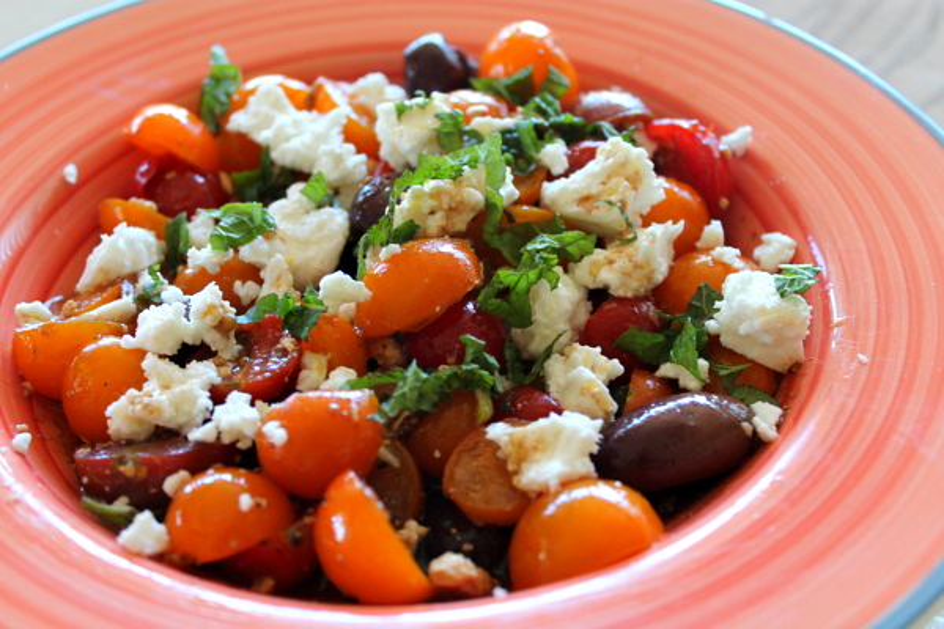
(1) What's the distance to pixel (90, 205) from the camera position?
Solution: 217 mm
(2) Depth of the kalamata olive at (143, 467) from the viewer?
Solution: 164 mm
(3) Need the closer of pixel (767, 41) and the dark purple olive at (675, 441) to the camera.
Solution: the dark purple olive at (675, 441)
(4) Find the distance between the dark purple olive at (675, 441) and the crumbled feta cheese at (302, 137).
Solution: 95 mm
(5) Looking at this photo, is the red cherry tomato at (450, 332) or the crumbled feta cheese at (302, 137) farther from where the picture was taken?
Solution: the crumbled feta cheese
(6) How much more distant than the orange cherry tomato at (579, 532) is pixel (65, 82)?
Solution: 72 mm
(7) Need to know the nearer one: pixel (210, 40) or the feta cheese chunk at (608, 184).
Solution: the feta cheese chunk at (608, 184)
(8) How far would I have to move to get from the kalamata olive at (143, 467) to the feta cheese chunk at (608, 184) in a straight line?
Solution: 91 mm
